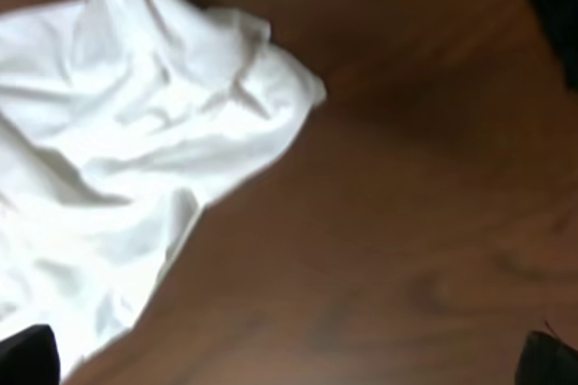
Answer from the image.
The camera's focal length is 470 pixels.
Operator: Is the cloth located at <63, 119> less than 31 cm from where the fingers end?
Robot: nope
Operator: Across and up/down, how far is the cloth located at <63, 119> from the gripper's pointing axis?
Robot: 22.5 cm to the left and 5.3 cm down
